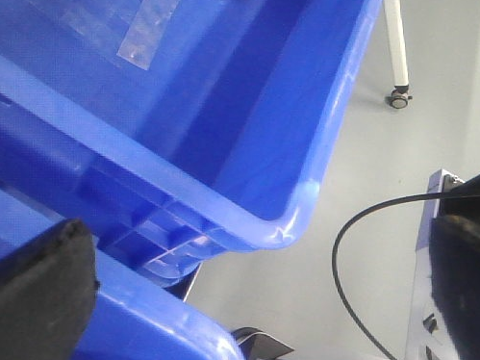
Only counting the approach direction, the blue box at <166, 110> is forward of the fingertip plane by 0.315 m.
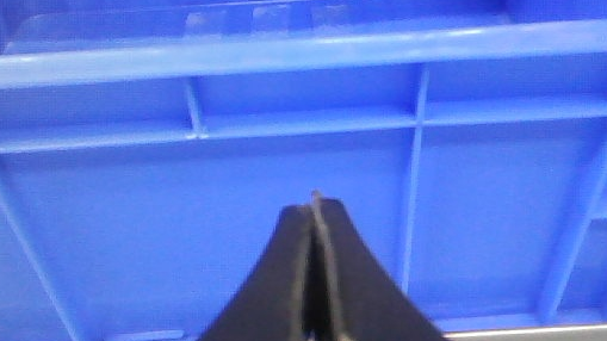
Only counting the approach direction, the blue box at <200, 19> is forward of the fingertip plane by 0.361 m.
